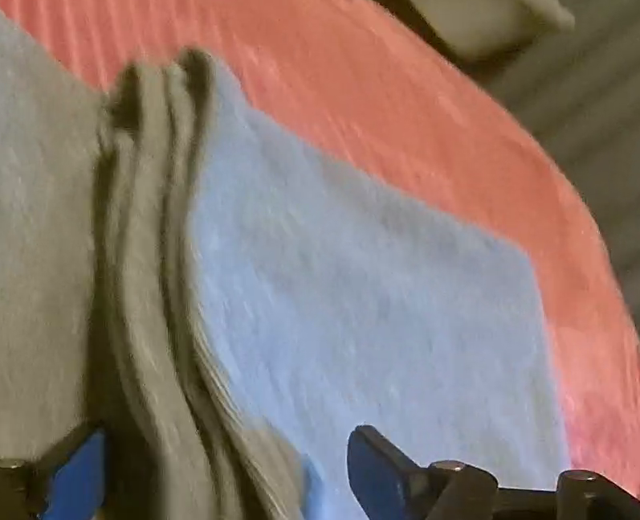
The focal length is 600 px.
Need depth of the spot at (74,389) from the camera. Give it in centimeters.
I'd estimate 13.6 centimeters.

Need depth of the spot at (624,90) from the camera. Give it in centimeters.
I'd estimate 147.2 centimeters.

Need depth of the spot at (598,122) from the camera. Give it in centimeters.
I'd estimate 152.1 centimeters.

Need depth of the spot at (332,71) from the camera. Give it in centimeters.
I'd estimate 39.8 centimeters.

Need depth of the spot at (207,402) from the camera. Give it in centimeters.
I'd estimate 13.7 centimeters.

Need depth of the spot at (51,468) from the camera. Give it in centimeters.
I'd estimate 9.6 centimeters.

